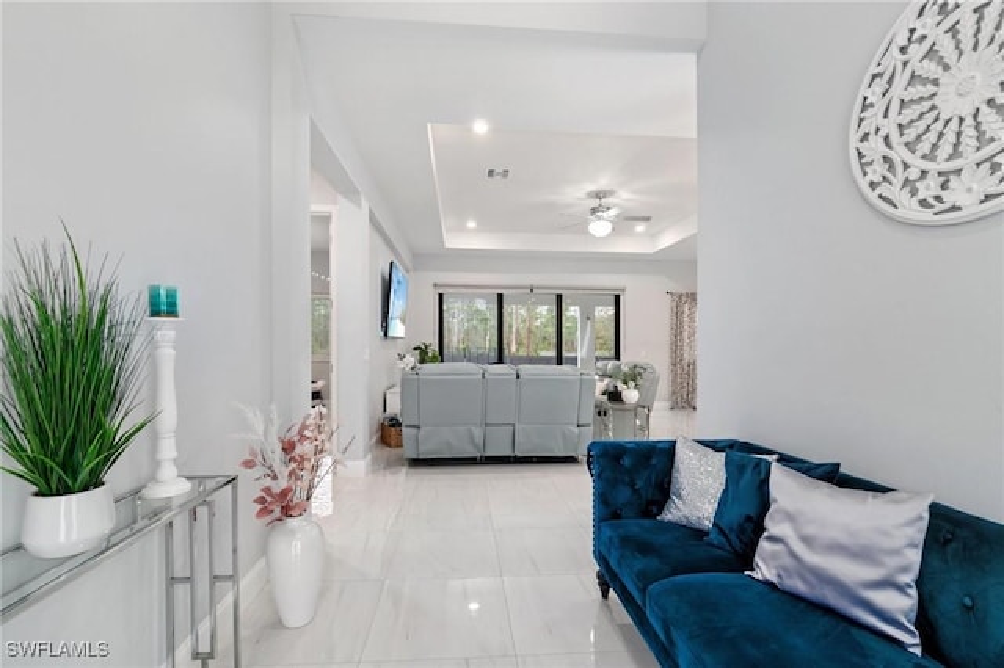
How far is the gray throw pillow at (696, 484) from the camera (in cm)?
196.9
